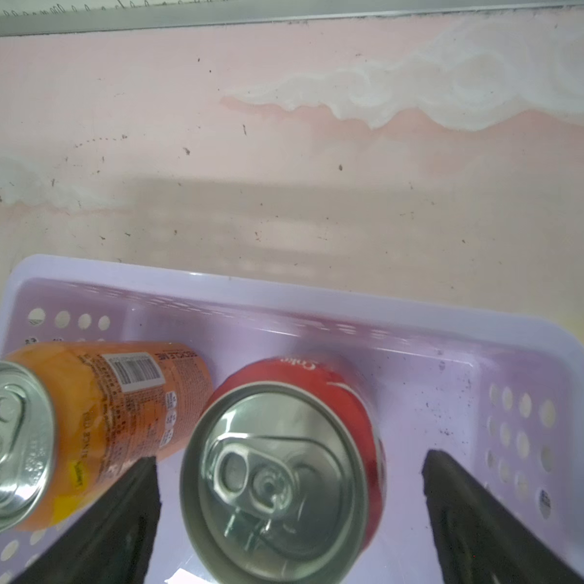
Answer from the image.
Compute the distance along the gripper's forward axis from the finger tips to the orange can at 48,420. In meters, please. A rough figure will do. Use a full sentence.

Counting only the direction the gripper points, the orange can at 48,420 is ahead of the jaw tips by 0.02 meters.

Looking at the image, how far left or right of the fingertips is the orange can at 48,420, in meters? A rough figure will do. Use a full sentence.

The lateral move that lines the hand up with the orange can at 48,420 is 0.08 meters to the left.

